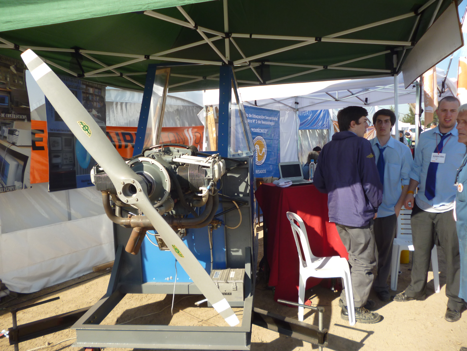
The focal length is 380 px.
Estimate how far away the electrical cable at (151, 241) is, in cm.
265.0
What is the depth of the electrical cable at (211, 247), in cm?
302.0
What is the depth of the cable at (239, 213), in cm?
295.0
